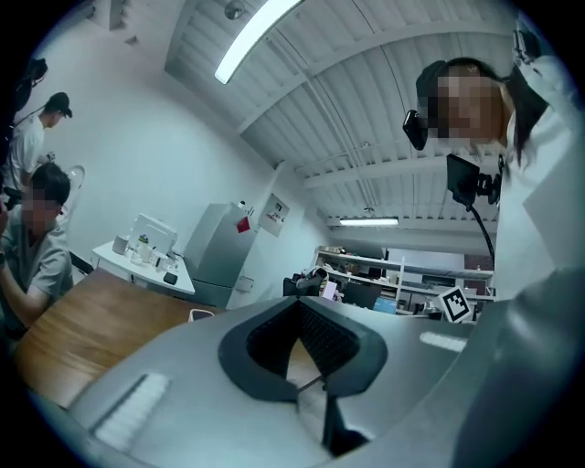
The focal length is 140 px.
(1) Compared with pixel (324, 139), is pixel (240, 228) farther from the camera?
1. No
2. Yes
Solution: 1.
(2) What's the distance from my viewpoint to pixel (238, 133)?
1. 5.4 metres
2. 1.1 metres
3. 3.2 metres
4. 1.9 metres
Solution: 4.
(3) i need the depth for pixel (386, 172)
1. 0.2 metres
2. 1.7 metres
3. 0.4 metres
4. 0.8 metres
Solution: 2.
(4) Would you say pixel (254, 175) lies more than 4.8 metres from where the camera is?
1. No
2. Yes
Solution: 1.
